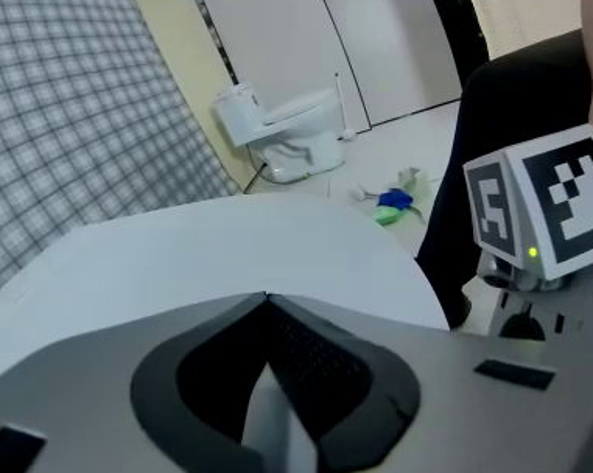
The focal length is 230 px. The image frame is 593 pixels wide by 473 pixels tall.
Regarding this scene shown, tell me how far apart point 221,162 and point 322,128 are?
1.977 ft

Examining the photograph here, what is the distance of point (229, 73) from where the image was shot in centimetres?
147.0

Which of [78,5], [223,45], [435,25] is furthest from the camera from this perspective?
[223,45]

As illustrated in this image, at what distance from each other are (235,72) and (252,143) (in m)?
0.79

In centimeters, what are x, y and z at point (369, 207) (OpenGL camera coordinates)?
(28.6, 10.5, -90.5)

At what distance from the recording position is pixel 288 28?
126.4 cm

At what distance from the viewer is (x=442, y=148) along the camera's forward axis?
1.02m

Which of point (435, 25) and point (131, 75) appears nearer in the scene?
point (131, 75)

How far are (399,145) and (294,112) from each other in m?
0.62

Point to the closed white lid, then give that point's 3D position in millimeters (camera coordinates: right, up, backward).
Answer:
(301,108), at (34, 656, -1092)

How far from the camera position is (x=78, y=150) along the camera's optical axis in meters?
0.51

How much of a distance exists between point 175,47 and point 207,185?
2.755 feet

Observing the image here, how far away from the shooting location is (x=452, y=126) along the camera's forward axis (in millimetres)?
1131

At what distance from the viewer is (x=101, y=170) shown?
588 mm

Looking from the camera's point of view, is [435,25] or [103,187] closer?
[103,187]

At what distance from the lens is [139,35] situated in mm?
688

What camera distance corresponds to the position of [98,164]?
0.58 meters

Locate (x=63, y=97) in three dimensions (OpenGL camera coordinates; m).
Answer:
(-0.724, 0.386, -0.435)
